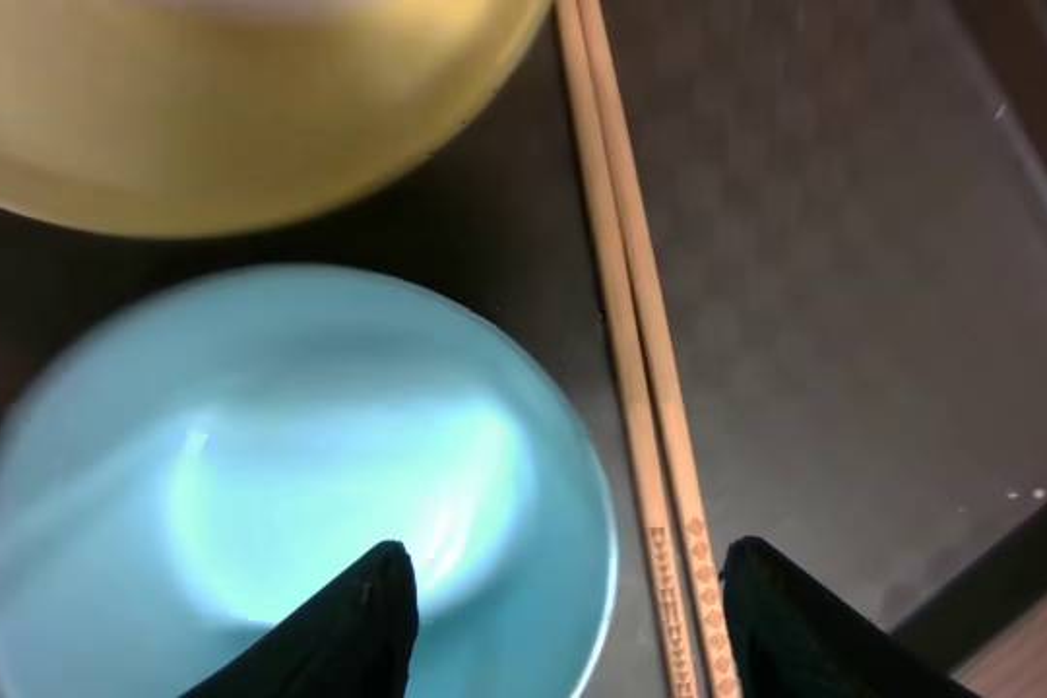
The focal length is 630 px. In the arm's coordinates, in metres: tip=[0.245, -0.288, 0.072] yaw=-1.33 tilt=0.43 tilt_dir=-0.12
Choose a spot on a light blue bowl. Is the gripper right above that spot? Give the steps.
Light blue bowl: pixel (270, 483)
Where the gripper would land: (518, 468)
Gap right in the image ≈ -0.062 m
Gap up in the image ≈ -0.004 m
Image right, in the arm's axes = (cos(yaw), sin(yaw)) = (cos(-1.33), sin(-1.33)) = (0.238, -0.971)
Image up, in the arm's axes = (-sin(yaw), cos(yaw)) = (0.971, 0.238)
Move = gap right × image right + gap up × image up = -0.062 × (0.238, -0.971) + (-0.004) × (0.971, 0.238) = (-0.019, 0.059) m
Target = tip + move = (0.245, -0.288) + (-0.019, 0.059) = (0.226, -0.229) m
Length of the move = √((-0.019)² + 0.059²) = 0.062 m
Lined up (within 0.02 m)? 0.062 ≥ 0.02, so no
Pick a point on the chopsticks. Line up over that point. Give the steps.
Chopsticks: pixel (638, 369)
Where the gripper would land: (518, 468)
Gap right in the image ≈ 0.033 m
Gap up in the image ≈ 0.025 m
Image right, in the arm's axes = (cos(yaw), sin(yaw)) = (cos(-1.33), sin(-1.33)) = (0.238, -0.971)
Image up, in the arm's axes = (-sin(yaw), cos(yaw)) = (0.971, 0.238)
Move = gap right × image right + gap up × image up = 0.033 × (0.238, -0.971) + 0.025 × (0.971, 0.238) = (0.032, -0.026) m
Target = tip + move = (0.245, -0.288) + (0.032, -0.026) = (0.277, -0.314) m
Length of the move = √(0.032² + (-0.026)²) = 0.041 m
Lined up before the move (within 0.02 m)? 0.041 ≥ 0.02, so no
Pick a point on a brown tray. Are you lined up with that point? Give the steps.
Brown tray: pixel (869, 291)
Where the gripper would land: (518, 468)
Gap right in the image ≈ 0.101 m
Gap up in the image ≈ 0.046 m
Image right, in the arm's axes = (cos(yaw), sin(yaw)) = (cos(-1.33), sin(-1.33)) = (0.238, -0.971)
Image up, in the arm's axes = (-sin(yaw), cos(yaw)) = (0.971, 0.238)
Move = gap right × image right + gap up × image up = 0.101 × (0.238, -0.971) + 0.046 × (0.971, 0.238) = (0.069, -0.087) m
Target = tip + move = (0.245, -0.288) + (0.069, -0.087) = (0.314, -0.375) m
Length of the move = √(0.069² + (-0.087)²) = 0.111 m
Lined up (within 0.02 m)? 0.111 ≥ 0.02, so no
